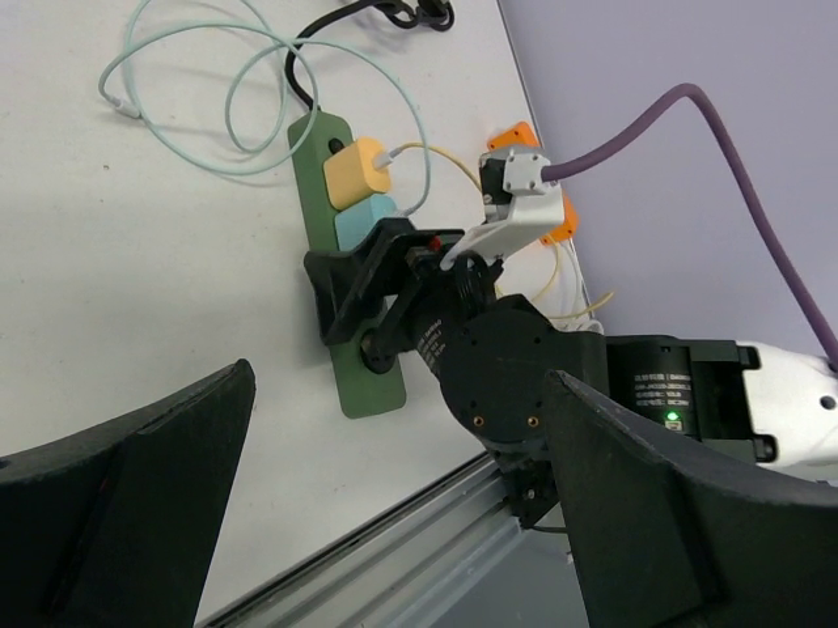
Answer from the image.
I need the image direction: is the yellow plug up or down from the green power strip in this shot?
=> up
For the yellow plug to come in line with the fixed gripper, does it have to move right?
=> yes
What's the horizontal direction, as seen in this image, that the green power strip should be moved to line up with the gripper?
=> right
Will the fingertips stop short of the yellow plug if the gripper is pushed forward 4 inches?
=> yes
